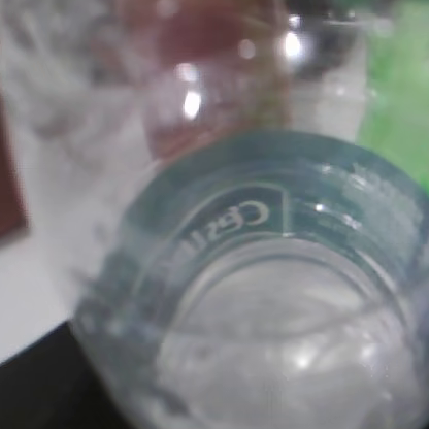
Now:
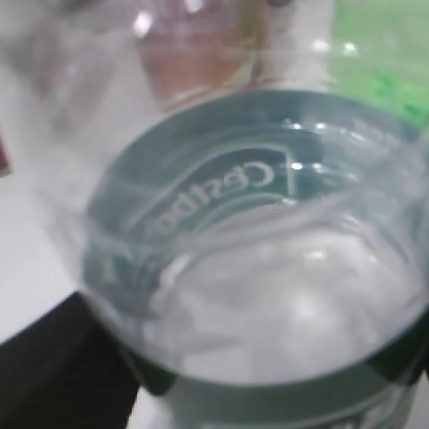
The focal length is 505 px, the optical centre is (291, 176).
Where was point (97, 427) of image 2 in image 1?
on the gripper
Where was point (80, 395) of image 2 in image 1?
on the gripper
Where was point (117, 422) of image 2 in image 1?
on the gripper
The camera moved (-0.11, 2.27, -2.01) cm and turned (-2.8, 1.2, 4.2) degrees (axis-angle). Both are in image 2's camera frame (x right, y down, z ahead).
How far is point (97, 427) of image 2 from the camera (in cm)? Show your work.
In image 1: it moves with the camera, so can't triangulate
Depth ≈ 8.7 cm
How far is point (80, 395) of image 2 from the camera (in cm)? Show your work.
In image 1: it moves with the camera, so can't triangulate
Depth ≈ 8.1 cm
